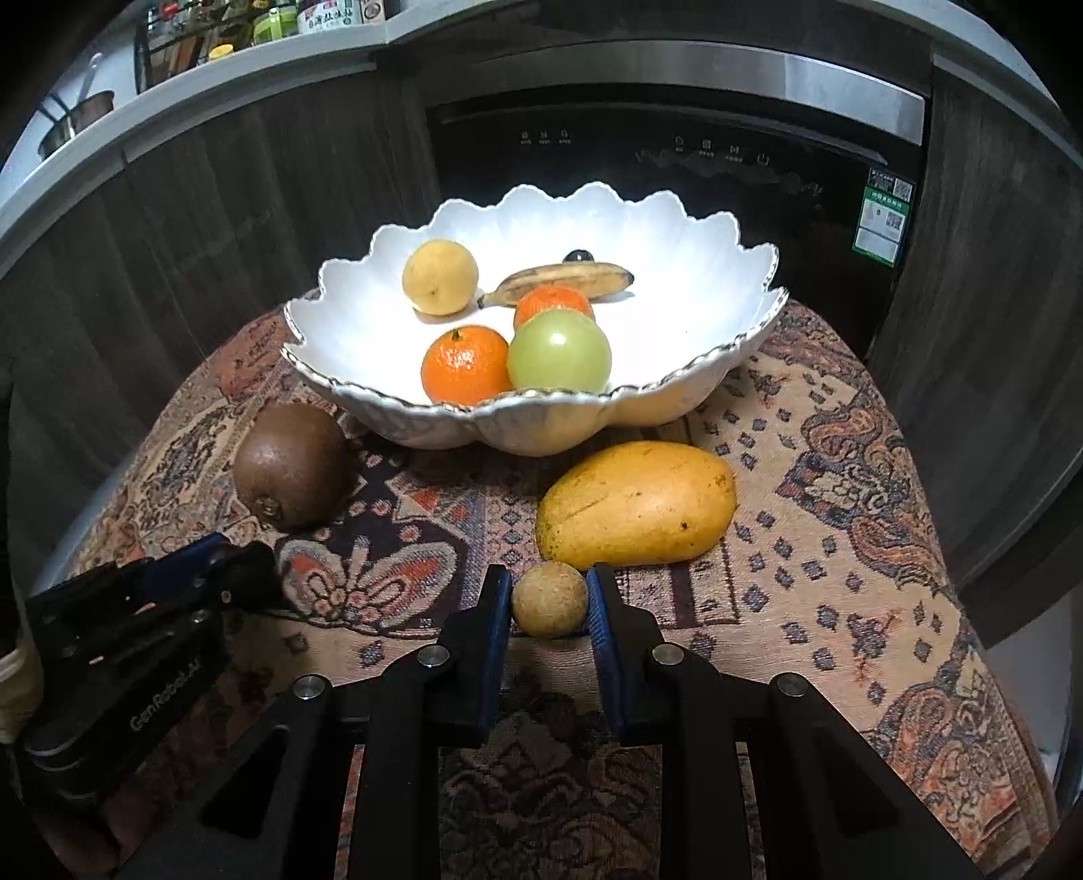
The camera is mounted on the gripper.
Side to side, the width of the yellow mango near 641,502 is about five centimetres.
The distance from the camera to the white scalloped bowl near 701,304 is twenty-four centimetres.
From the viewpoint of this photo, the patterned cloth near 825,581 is fourteen centimetres away.
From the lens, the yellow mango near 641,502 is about fourteen centimetres away.
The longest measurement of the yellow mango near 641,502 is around seven centimetres.
